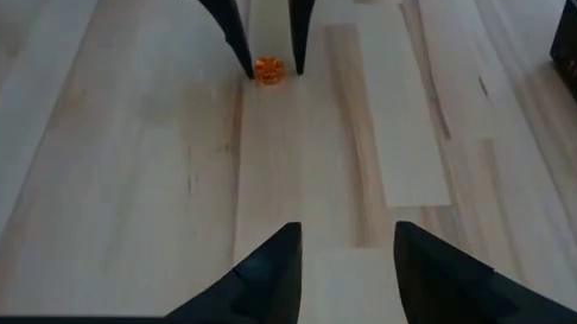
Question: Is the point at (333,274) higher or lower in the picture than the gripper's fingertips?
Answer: The point at (333,274) is lower in the picture.

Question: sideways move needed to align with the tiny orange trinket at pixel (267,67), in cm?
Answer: Lining my fingers up with the tiny orange trinket at pixel (267,67) takes a sideways move of 4 centimetres left.

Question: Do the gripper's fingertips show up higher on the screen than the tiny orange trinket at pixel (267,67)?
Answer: No.

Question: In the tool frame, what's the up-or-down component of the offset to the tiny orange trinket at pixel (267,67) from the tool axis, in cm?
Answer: Measured in the wrist cam image, the tiny orange trinket at pixel (267,67)'s vertical distance from the end effector's aim line is 3 centimetres up.

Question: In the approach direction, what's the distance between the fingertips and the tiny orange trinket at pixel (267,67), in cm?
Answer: Along where the gripper points, the separation between its tips and the tiny orange trinket at pixel (267,67) is 21 centimetres.

